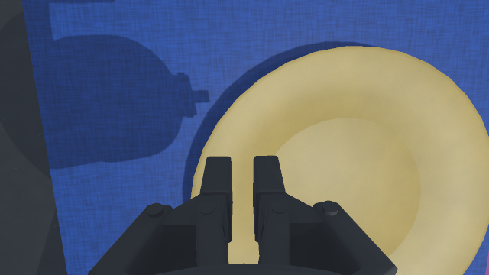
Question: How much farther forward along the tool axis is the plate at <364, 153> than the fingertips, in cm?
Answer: Something like 10.0 cm.

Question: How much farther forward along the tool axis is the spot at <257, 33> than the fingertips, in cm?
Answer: Something like 13.2 cm.

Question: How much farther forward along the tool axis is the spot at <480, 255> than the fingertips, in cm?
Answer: Something like 7.4 cm.

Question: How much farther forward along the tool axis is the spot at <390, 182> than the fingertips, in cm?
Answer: Something like 9.2 cm.

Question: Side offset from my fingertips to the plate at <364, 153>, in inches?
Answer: Should be 4.1 in to the right.

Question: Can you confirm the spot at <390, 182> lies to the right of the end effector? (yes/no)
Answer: yes

